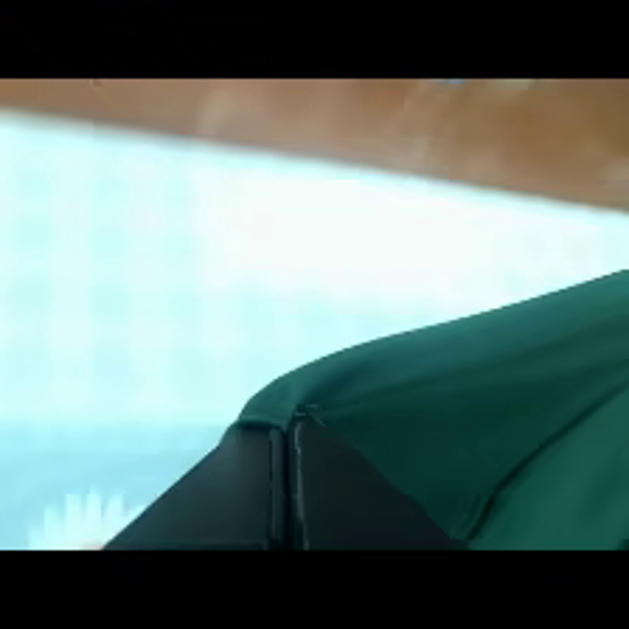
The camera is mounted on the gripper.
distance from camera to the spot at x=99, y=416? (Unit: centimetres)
60.0 cm
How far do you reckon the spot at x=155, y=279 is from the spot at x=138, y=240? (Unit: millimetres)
50 mm
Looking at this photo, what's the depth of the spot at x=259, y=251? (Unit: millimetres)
761 mm
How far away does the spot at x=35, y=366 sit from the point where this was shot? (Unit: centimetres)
60.0 cm
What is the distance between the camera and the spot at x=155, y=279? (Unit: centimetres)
69.3 cm
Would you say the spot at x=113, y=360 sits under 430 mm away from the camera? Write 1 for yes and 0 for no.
0
